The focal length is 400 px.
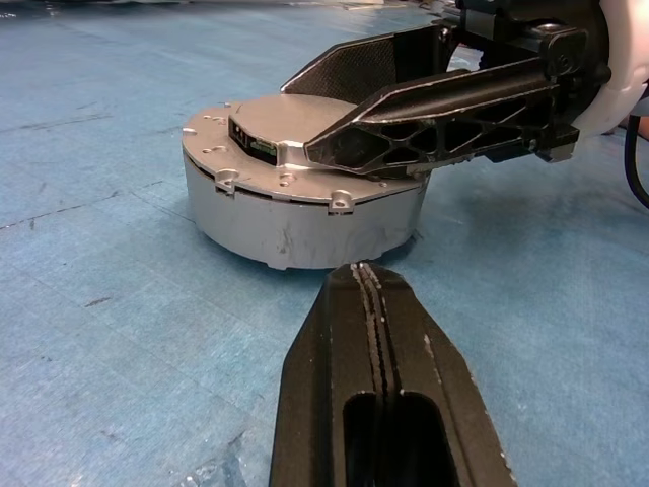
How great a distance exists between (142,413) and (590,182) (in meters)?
0.28

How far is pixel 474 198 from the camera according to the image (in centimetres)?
20.8

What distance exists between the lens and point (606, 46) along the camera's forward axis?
12.9 cm

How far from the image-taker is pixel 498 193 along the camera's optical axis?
217mm

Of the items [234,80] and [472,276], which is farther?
[234,80]

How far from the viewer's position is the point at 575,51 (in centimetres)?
11.9

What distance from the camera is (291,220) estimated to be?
0.391 feet

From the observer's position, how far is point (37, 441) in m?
0.09

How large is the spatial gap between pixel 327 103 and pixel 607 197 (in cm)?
18.7

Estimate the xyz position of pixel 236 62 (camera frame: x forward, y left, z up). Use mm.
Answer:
(375, 83, 174)

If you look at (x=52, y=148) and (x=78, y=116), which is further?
(x=78, y=116)

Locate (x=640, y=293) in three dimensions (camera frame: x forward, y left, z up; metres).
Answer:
(0.160, -0.128, -0.019)

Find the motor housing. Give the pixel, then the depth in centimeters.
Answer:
(305, 207), 11.6 centimeters

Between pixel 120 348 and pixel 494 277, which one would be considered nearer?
pixel 120 348

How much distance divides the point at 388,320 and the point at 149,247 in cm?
10.7

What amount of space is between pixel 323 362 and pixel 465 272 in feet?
0.34

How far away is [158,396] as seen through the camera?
9.9 centimetres

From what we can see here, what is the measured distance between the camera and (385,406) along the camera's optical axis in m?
0.06
